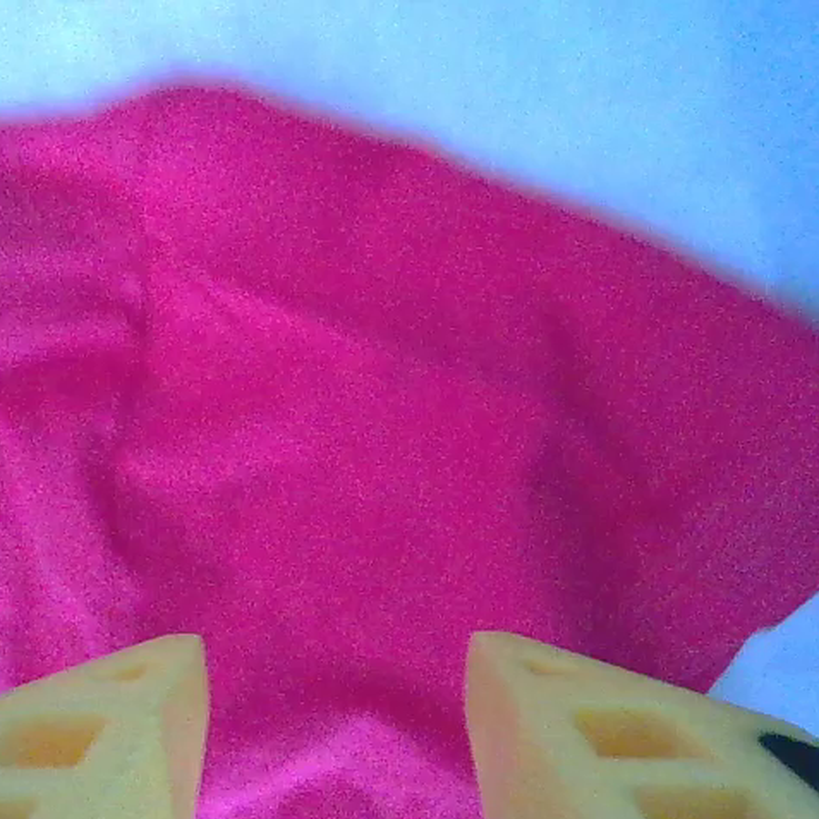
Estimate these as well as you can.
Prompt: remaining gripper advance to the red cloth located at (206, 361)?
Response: approximately 10.0 cm

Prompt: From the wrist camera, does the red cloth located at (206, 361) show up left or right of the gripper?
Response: left

